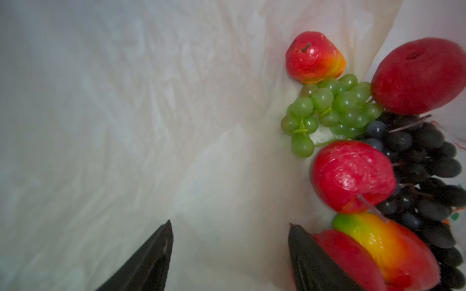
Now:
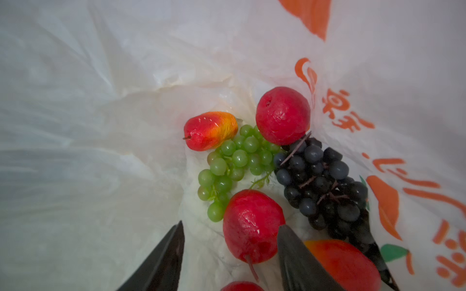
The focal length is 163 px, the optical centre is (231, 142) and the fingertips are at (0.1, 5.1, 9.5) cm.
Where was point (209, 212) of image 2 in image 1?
[292, 142]
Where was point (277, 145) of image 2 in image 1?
[382, 113]
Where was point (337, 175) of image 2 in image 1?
[440, 172]
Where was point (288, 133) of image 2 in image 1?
[414, 103]
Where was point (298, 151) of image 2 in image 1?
[410, 128]
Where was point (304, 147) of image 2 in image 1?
[420, 127]
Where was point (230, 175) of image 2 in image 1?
[322, 117]
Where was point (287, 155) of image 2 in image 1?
[393, 127]
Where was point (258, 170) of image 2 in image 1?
[341, 129]
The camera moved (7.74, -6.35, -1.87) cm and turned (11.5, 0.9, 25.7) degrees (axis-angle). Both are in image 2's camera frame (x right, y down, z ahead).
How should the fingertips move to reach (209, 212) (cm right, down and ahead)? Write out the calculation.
Same point in image 1: (292, 142)
Lens distortion: small
With the camera's turn undone = (292, 142) rotated by (-11.5, -0.9, -25.7) degrees = (291, 148)
Parallax in x = 291 - 209 = 82 px
Pixels from centre = 291 - 231 = 60 px
Depth = (focal length * move right - pixels from centre * move ahead) / parallax = (163 * 7.74 - 60 * (-1.87)) / 82 = (1261.62 - (-112.2)) / 82 = 1373.82 / 82 = 16.8 cm
Right of the camera ≈ -2.2 cm
Down from the camera ≈ 6.7 cm
Offset = (right, down, depth) - fingertips = (-2.2, 6.7, 16.8) - (0.1, 5.1, 9.5) = (-2.3, 1.6, 7.3) cm
Between the fingers? no
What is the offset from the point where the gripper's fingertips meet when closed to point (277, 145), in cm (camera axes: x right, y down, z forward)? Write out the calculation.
Same point in image 1: (382, 113)
Lens distortion: small
With the camera's turn undone = (382, 113) rotated by (-11.5, -0.9, -25.7) degrees = (351, 87)
Parallax in x = 351 - 277 = 74 px
Pixels from centre = 351 - 231 = 120 px
Depth = (focal length * move right - pixels from centre * move ahead) / parallax = (163 * 7.74 - 120 * (-1.87)) / 74 = (1261.62 - (-224.4)) / 74 = 1486.02 / 74 = 20.1 cm
Right of the camera = (x - centre x) * depth / focal length = (277 - 231) * 20.1 / 163 = 5.7 cm
Down from the camera = (y - centre y) * depth / focal length = (145 - 142) * 20.1 / 163 = 0.4 cm
Offset = (right, down, depth) - fingertips = (5.7, 0.4, 20.1) - (0.1, 5.1, 9.5) = (5.6, -4.7, 10.6) cm
Between the fingers? no
